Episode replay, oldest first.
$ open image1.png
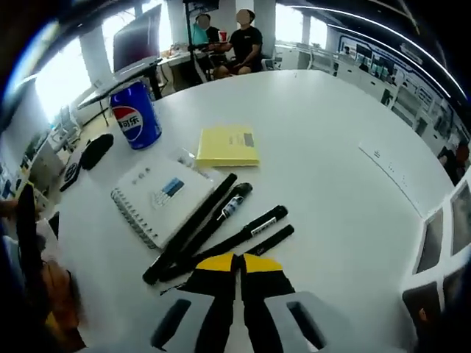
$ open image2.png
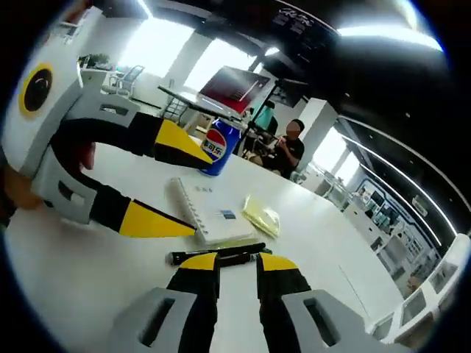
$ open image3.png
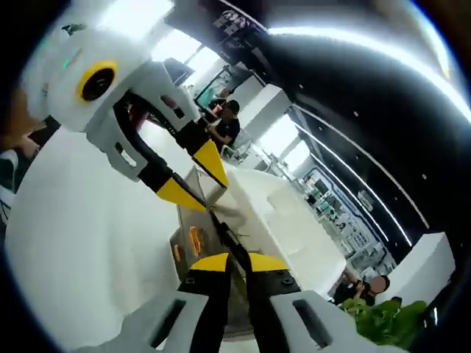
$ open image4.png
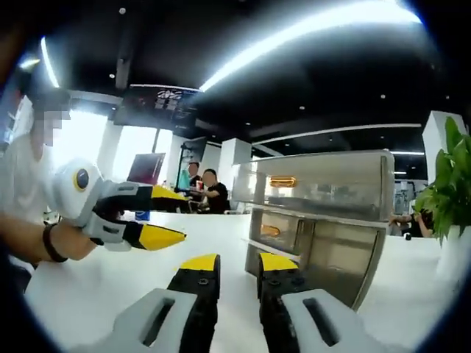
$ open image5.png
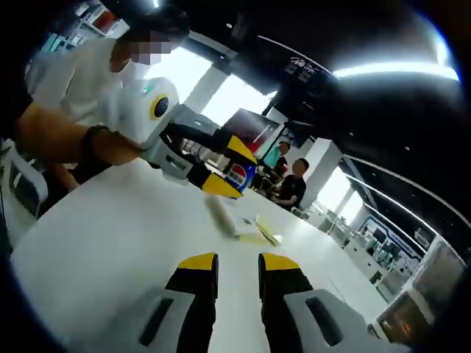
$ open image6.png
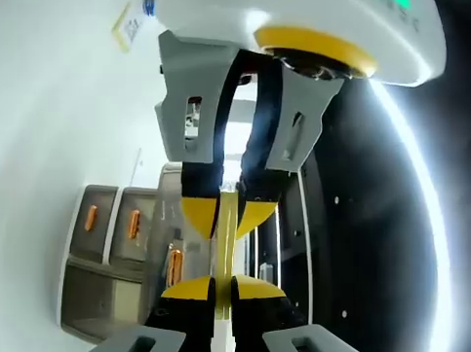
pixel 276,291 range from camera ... 8.3 centimeters
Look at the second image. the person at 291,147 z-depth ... 193.7 centimeters
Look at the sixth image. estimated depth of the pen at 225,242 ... 10.7 centimeters
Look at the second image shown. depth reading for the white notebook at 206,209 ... 19.2 centimeters
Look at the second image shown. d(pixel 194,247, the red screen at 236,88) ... 68.3 centimeters
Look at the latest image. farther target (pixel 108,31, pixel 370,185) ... pixel 370,185
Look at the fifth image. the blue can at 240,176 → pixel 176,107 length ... 26.2 centimeters
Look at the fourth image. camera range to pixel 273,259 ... 8.9 centimeters
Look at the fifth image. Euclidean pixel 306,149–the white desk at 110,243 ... 510.2 centimeters
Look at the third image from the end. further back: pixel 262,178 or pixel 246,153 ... pixel 246,153
